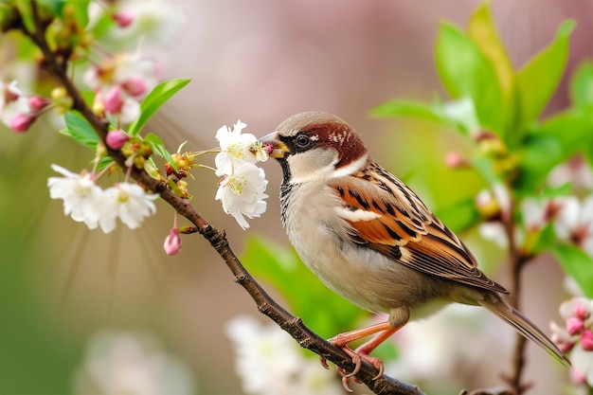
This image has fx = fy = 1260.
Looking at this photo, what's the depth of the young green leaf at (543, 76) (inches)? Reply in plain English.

The young green leaf at (543, 76) appears at a camera distance of 21.0in.

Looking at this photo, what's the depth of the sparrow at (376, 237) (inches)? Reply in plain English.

The sparrow at (376, 237) appears at a camera distance of 19.5in.

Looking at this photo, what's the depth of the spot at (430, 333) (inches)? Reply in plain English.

The spot at (430, 333) appears at a camera distance of 24.1in.

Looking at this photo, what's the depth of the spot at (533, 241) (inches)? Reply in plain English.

The spot at (533, 241) appears at a camera distance of 20.6in.

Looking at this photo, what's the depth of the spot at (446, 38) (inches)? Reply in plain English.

The spot at (446, 38) appears at a camera distance of 21.5in.

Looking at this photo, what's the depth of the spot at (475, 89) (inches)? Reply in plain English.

The spot at (475, 89) appears at a camera distance of 21.0in.

